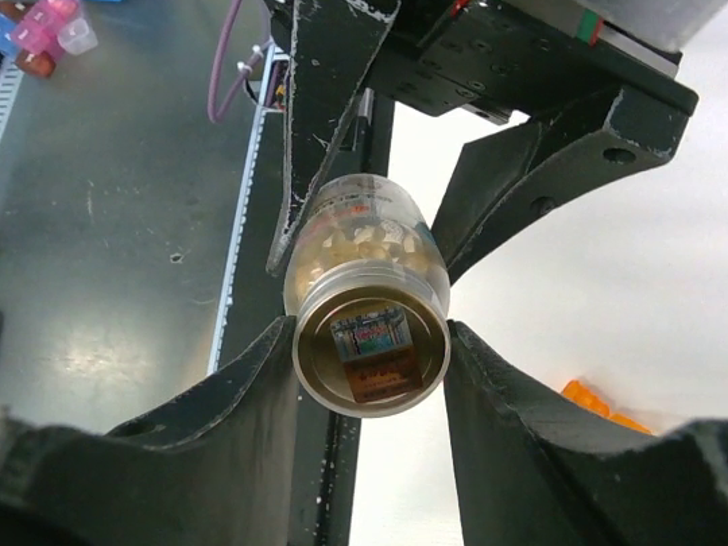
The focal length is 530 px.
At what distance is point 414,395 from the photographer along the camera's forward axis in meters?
0.137

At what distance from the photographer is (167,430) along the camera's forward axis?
0.242 feet

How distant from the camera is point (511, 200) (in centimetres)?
15.6

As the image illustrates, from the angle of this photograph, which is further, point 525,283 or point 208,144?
point 208,144

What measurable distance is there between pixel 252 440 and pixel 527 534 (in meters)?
0.045

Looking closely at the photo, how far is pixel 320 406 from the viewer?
1.597ft

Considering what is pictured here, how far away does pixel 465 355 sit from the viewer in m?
0.115

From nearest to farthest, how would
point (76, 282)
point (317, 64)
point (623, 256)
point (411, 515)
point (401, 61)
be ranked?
point (317, 64), point (401, 61), point (411, 515), point (623, 256), point (76, 282)

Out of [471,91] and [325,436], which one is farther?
[325,436]

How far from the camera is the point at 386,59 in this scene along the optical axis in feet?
0.537

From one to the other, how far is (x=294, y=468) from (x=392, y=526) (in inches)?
3.94

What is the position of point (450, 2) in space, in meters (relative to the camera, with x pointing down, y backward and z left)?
(-0.063, -0.121, -0.020)

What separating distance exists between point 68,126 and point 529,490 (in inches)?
28.57

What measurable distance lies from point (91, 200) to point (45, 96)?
179 mm

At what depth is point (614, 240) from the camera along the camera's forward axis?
48.1 centimetres

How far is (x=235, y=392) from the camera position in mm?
92

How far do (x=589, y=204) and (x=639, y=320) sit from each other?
118 mm

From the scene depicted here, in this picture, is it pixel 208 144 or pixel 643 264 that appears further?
pixel 208 144

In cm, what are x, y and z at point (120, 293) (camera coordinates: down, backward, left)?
(2.1, -56.3, 25.7)

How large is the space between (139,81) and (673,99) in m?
0.660

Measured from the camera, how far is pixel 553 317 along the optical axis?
0.471 m

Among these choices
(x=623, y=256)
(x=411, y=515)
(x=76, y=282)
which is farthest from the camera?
(x=76, y=282)

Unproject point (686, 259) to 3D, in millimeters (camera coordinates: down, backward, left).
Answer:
(-12, -463, -291)
